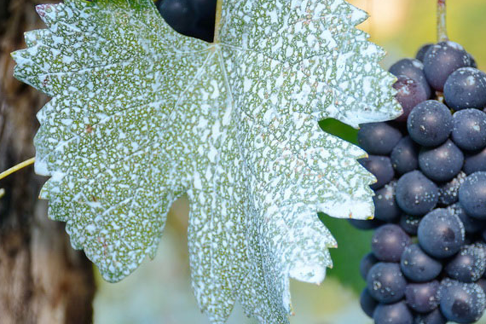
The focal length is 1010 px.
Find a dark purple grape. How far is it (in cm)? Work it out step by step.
Position in the image: (444, 62)
Endpoints: (426, 78), (463, 47)
Apparent span = √((463 - 426)² + (78 - 47)²) = 48 px
True span ≈ 1.5 cm
Distance from the camera = focal length × true span / apparent span = 1010 × 1.5 / 48 = 31.6 cm
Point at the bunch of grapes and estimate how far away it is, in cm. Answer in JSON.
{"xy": [448, 192], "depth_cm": 32.5}
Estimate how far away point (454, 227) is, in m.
0.32
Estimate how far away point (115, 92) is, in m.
0.32
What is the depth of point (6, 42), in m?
0.37
